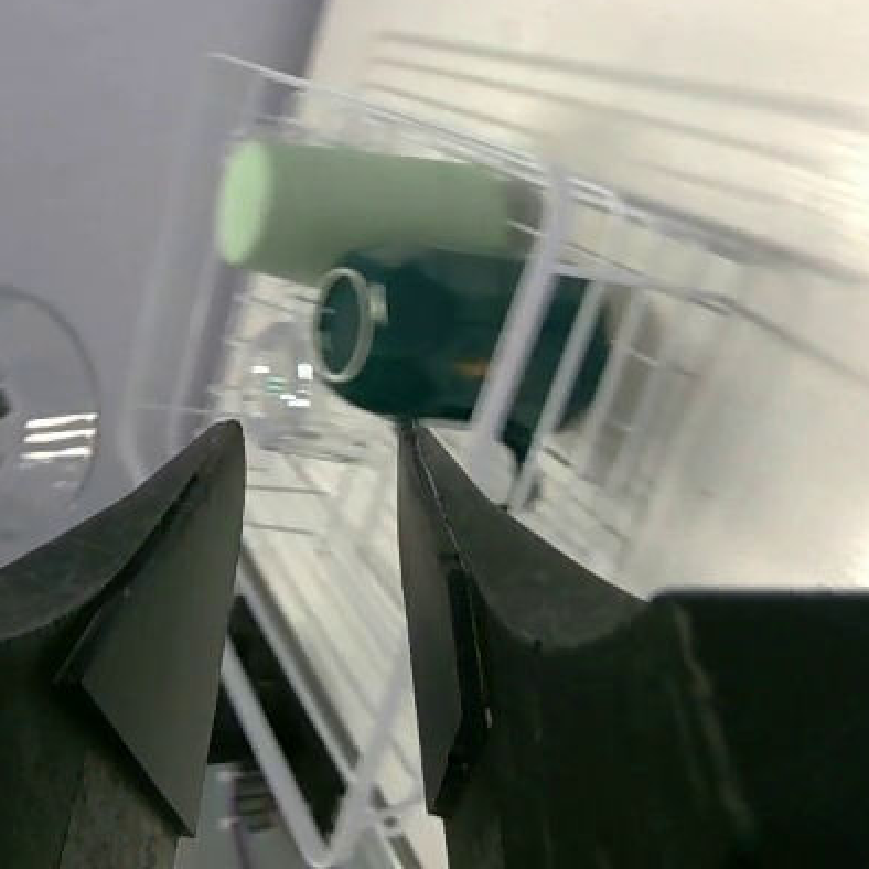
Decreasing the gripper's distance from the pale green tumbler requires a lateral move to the left.
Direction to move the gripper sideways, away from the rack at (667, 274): left.
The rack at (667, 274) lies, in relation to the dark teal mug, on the right side of it in the image.
